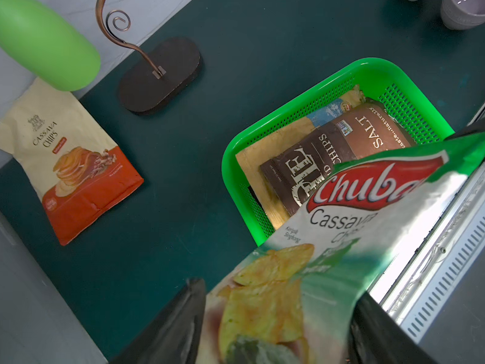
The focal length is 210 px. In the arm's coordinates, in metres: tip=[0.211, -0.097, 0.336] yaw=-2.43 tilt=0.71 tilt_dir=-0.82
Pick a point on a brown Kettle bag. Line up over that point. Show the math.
Brown Kettle bag: at (331, 146)
Spot straight below the gripper: (273, 291)
Offset right in the picture ≈ 0.088 m
Offset up in the picture ≈ 0.146 m
Picture right, in the arm's axes = (cos(yaw), sin(yaw)) = (cos(-2.43), sin(-2.43)) = (-0.757, -0.653)
Picture up, in the arm's axes = (-sin(yaw), cos(yaw)) = (0.653, -0.757)
Move = offset right × picture right + offset up × picture up = 0.088 × (-0.757, -0.653) + 0.146 × (0.653, -0.757) = (0.029, -0.168) m
Target = tip + move = (0.211, -0.097) + (0.029, -0.168) = (0.240, -0.265) m
Distance to move = √(0.029² + (-0.168)²) = 0.170 m
Lined up already (within 0.02 m)? 0.170 ≥ 0.02, so no
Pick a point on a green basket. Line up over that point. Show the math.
Green basket: at (231, 157)
Spot straight below the gripper: (273, 291)
Offset right in the picture ≈ -0.080 m
Offset up in the picture ≈ 0.139 m
Picture right, in the arm's axes = (cos(yaw), sin(yaw)) = (cos(-2.43), sin(-2.43)) = (-0.757, -0.653)
Picture up, in the arm's axes = (-sin(yaw), cos(yaw)) = (0.653, -0.757)
Move = offset right × picture right + offset up × picture up = -0.080 × (-0.757, -0.653) + 0.139 × (0.653, -0.757) = (0.151, -0.053) m
Target = tip + move = (0.211, -0.097) + (0.151, -0.053) = (0.362, -0.150) m
Distance to move = √(0.151² + (-0.053)²) = 0.160 m
Lined up already (within 0.02 m)? 0.160 ≥ 0.02, so no
